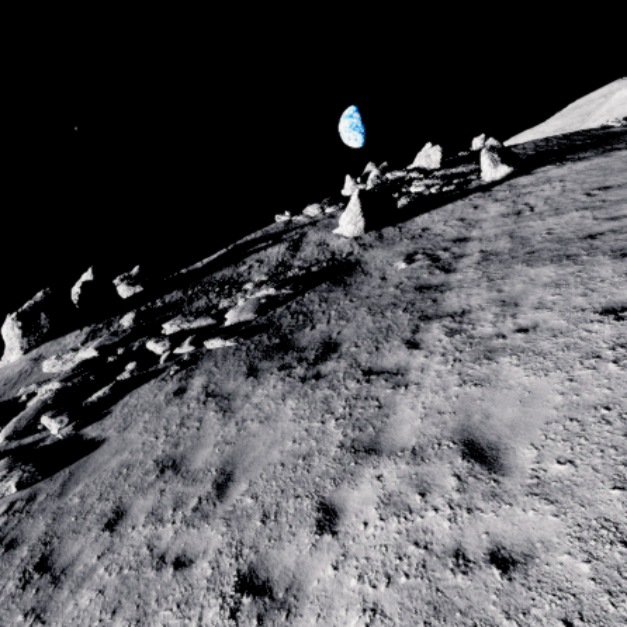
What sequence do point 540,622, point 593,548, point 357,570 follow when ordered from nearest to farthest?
point 540,622
point 593,548
point 357,570

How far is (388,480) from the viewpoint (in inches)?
213

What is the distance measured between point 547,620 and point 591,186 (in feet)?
46.8

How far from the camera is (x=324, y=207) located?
27.5m

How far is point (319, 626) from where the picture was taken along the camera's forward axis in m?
4.15

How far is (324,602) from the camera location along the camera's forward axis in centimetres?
436

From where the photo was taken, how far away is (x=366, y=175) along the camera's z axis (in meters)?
50.5

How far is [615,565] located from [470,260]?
9.82m

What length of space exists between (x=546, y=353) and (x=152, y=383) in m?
10.3

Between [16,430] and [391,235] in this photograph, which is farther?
[391,235]

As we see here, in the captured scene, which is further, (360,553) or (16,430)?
(16,430)

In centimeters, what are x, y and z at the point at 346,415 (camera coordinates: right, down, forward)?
(57, 164, 738)

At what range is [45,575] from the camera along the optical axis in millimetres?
7168

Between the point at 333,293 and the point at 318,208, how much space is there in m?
13.9

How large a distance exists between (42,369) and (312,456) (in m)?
14.3

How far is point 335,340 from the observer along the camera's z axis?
10719 mm

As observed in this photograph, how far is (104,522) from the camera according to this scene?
7.80 metres

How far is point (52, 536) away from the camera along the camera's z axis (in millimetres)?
8057

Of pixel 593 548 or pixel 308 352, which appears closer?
pixel 593 548

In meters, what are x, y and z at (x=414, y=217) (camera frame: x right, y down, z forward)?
(4.90, -4.67, 21.04)

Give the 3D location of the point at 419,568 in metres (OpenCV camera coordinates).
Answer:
(0.97, 2.27, 4.05)

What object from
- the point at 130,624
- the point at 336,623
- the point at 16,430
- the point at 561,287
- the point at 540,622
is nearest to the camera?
the point at 540,622

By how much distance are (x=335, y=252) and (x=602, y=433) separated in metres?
15.5
